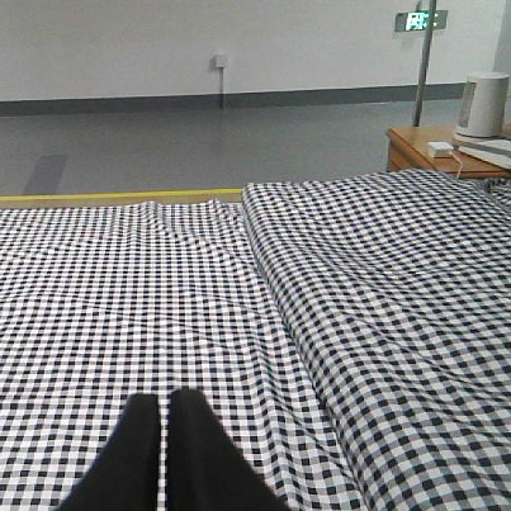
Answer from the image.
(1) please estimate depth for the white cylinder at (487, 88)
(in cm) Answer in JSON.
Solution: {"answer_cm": 185.9}
